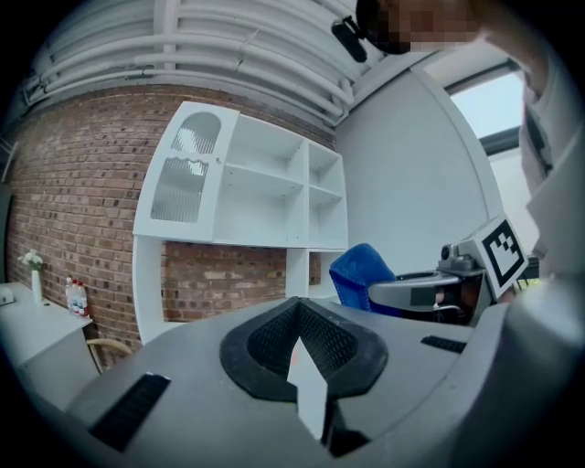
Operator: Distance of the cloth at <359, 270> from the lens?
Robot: About 15.6 centimeters.
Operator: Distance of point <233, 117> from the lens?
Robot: About 50.1 centimeters.
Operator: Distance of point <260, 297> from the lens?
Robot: About 79.0 centimeters.
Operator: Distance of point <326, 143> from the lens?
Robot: About 126.3 centimeters.
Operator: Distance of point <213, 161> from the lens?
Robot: About 45.2 centimeters.
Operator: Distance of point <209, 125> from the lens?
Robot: About 45.2 centimeters.
